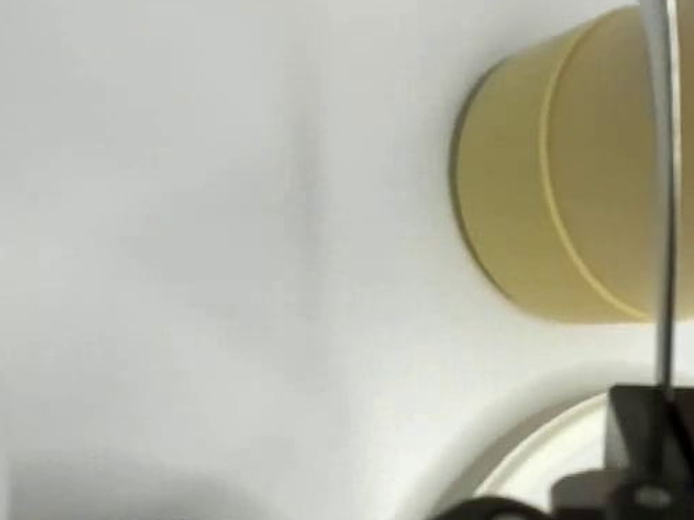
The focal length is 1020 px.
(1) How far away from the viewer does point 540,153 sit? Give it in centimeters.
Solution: 28.2 centimeters.
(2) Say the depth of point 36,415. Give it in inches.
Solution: 10.3 inches.
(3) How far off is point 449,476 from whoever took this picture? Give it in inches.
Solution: 12.5 inches.
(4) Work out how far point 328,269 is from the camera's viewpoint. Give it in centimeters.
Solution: 30.3 centimeters.
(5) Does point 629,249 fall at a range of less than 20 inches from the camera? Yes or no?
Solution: Yes.
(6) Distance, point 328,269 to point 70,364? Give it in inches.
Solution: 3.1 inches.
